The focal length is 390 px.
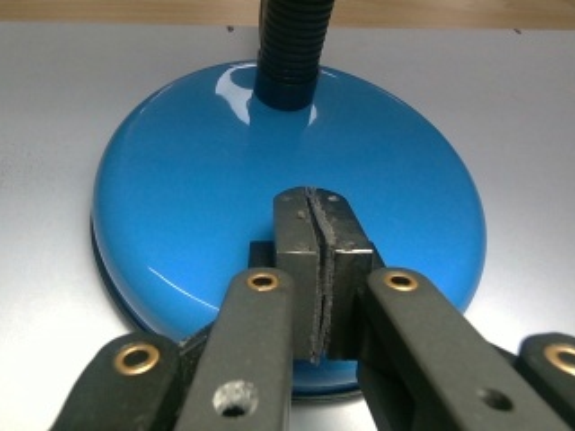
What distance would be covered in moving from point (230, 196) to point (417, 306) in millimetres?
74

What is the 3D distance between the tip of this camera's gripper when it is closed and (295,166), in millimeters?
31

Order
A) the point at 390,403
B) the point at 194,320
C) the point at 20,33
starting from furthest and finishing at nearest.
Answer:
the point at 20,33 → the point at 194,320 → the point at 390,403

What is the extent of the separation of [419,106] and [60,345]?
0.195 meters

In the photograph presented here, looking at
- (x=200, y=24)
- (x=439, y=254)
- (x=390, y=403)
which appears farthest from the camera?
(x=200, y=24)

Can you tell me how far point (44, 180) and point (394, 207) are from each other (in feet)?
0.429

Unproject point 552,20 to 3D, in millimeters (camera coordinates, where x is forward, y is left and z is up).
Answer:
(344, -226, 167)

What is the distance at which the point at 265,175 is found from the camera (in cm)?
13.1

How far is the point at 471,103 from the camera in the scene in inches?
8.64

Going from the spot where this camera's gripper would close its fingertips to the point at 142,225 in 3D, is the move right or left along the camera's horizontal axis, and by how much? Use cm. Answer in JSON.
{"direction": "left", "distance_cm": 4.7}

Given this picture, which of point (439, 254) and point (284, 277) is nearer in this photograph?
point (284, 277)

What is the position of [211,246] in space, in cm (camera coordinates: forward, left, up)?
(11.3, 2.2, -0.9)

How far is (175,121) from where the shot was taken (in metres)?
0.140

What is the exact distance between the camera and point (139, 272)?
10.7cm

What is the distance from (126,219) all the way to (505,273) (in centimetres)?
13.9

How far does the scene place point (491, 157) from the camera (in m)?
0.195

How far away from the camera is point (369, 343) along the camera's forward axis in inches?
2.91

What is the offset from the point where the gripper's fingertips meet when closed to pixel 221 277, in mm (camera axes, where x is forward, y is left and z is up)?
(-4, 22, -15)

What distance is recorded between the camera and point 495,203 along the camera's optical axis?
175mm

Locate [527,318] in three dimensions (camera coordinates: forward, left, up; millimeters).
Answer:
(143, -85, -37)

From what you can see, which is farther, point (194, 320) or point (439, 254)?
point (439, 254)

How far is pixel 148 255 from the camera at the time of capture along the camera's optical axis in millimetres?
109

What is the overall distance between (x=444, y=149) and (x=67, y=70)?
17.8 centimetres

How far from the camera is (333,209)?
9.5 centimetres

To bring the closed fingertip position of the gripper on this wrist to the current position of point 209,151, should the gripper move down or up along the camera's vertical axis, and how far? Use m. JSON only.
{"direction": "up", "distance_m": 0.024}

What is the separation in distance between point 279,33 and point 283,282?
0.097m

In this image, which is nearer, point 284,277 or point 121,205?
point 284,277
